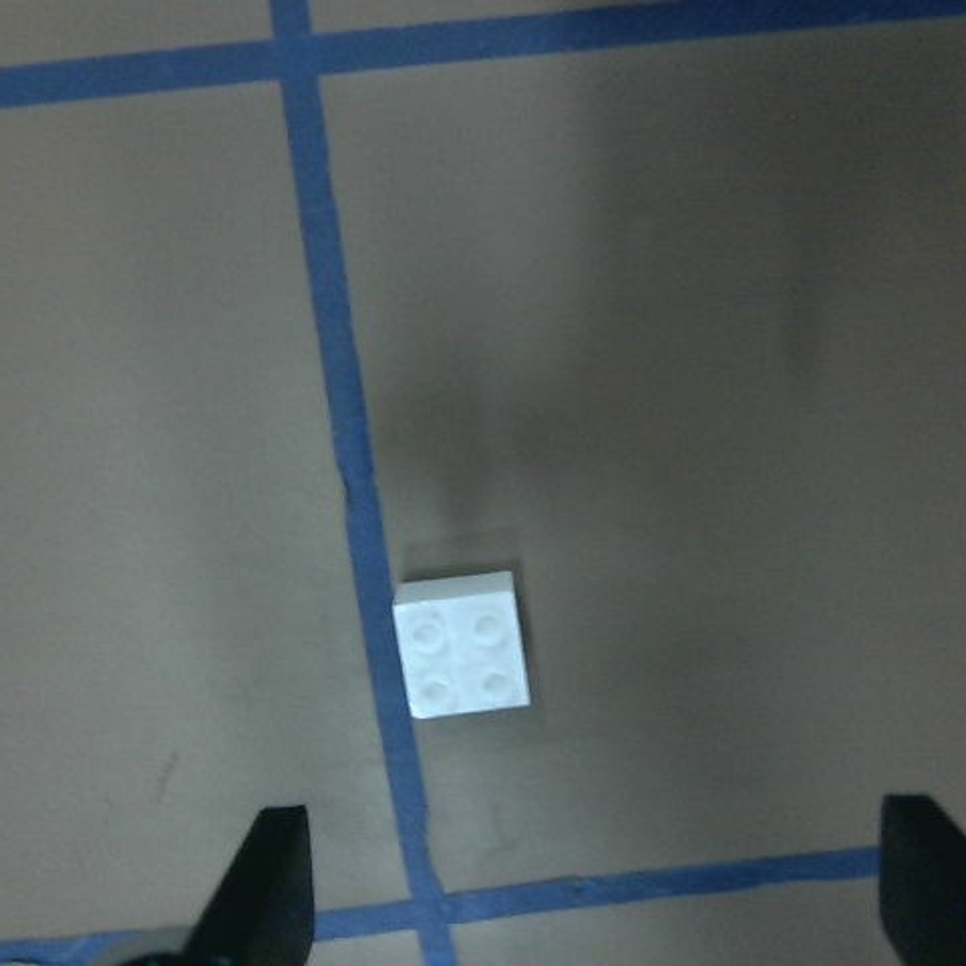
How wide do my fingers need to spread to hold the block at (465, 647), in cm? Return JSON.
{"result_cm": 3.2}

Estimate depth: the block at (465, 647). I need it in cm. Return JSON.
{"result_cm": 24.4}

